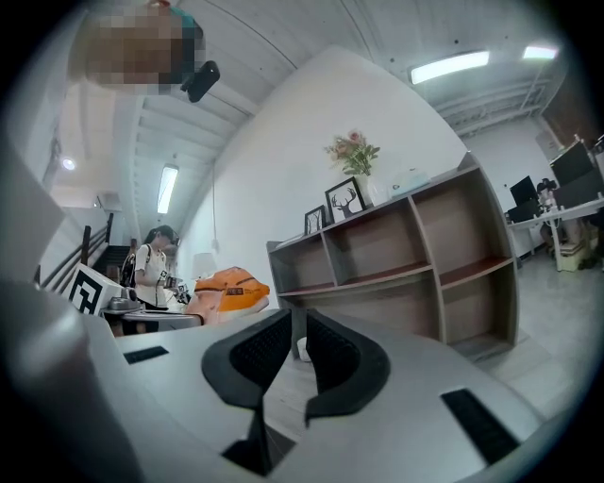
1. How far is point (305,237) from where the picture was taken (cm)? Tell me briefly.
From the viewpoint of this photo, point (305,237) is 57.5 cm away.
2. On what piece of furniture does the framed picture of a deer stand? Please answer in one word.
Bookshelf
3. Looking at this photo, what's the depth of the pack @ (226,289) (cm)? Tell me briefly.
The pack @ (226,289) has a depth from the camera of 16.9 cm.
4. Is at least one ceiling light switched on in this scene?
Yes, at least one ceiling light is switched on.
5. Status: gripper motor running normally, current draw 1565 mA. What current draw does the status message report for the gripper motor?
1565 mA
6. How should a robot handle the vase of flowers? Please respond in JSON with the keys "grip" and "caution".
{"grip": "Grasp the body of the vase gently and keep it upright.", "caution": "Avoid crushing the blooms or knocking over the nearby frames."}
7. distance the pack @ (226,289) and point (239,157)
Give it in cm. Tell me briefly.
distance from the pack @ (226,289) to point (239,157) is roughly 153.1 cm
